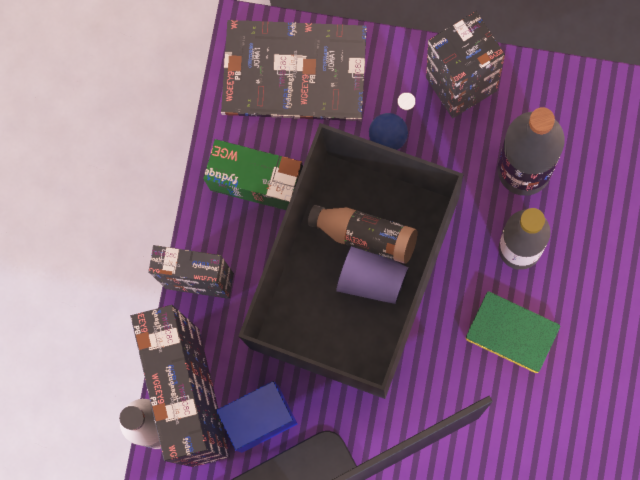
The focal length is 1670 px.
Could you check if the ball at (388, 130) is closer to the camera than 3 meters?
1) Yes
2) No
1
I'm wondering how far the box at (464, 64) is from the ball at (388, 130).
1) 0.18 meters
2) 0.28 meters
1
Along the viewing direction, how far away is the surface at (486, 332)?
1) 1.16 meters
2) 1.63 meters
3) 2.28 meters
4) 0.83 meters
3
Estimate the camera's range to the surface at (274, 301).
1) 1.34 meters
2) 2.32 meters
2
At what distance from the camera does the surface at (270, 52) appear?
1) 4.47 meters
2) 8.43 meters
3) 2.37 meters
3
